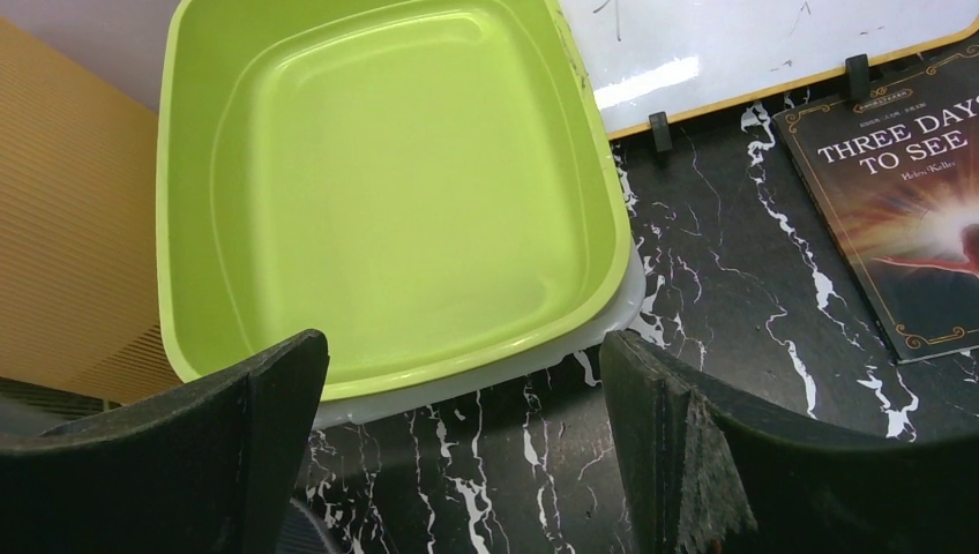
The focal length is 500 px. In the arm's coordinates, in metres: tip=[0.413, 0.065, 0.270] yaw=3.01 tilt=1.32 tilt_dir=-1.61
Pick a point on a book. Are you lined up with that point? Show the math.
Book: at (886, 149)
Going straight down, the gripper lands at: (592, 438)
Error right in the image: about 0.237 m
Error up in the image: about 0.191 m
Image right, in the arm's axes = (cos(yaw), sin(yaw)) = (cos(3.01), sin(3.01)) = (-0.991, 0.131)
Image up, in the arm's axes = (-sin(yaw), cos(yaw)) = (-0.131, -0.991)
Move = error right * image right + error up * image up = 0.237 * (-0.991, 0.131) + 0.191 * (-0.131, -0.991) = (-0.260, -0.158) m
Goal = tip + move = (0.413, 0.065) + (-0.260, -0.158) = (0.153, -0.093) m
Length of the move = sqrt((-0.260)^2 + (-0.158)^2) = 0.304 m
Lined up (within 0.02 m)? 0.304 >= 0.02, so no
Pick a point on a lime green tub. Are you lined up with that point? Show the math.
Lime green tub: at (393, 208)
Going straight down, the gripper lands at: (592, 438)
Error right in the image: about -0.123 m
Error up in the image: about 0.169 m
Image right, in the arm's axes = (cos(yaw), sin(yaw)) = (cos(3.01), sin(3.01)) = (-0.991, 0.131)
Image up, in the arm's axes = (-sin(yaw), cos(yaw)) = (-0.131, -0.991)
Move = error right * image right + error up * image up = -0.123 * (-0.991, 0.131) + 0.169 * (-0.131, -0.991) = (0.100, -0.184) m
Goal = tip + move = (0.413, 0.065) + (0.100, -0.184) = (0.513, -0.119) m
Length of the move = sqrt(0.100^2 + (-0.184)^2) = 0.209 m
Lined up (within 0.02 m)? 0.209 >= 0.02, so no
